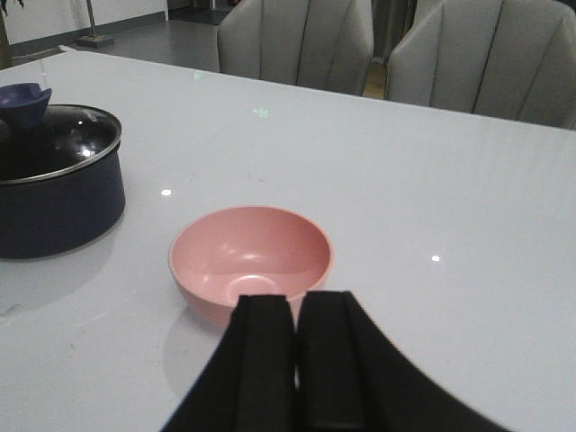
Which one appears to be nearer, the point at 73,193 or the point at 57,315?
the point at 57,315

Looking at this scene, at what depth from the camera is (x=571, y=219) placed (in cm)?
53.4

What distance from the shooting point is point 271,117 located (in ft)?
2.530

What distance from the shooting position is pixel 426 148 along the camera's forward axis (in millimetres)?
688

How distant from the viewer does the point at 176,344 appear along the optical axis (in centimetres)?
35.5

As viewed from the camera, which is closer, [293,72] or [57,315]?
[57,315]

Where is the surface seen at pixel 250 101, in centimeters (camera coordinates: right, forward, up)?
(-6.6, 83.7, 19.6)

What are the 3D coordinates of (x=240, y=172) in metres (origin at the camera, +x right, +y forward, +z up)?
(-0.061, 0.600, 0.045)

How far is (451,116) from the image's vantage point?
804 millimetres

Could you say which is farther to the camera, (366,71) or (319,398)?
(366,71)

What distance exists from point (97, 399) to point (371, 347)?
0.291m

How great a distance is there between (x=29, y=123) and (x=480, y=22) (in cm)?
110.5

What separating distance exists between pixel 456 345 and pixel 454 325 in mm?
22

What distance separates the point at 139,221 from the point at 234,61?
0.964 meters

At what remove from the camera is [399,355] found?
0.086 metres

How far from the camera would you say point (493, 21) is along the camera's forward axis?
114.1 centimetres

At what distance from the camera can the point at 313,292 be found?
0.359 ft

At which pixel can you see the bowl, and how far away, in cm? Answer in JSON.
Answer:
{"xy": [247, 252], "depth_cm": 41.8}
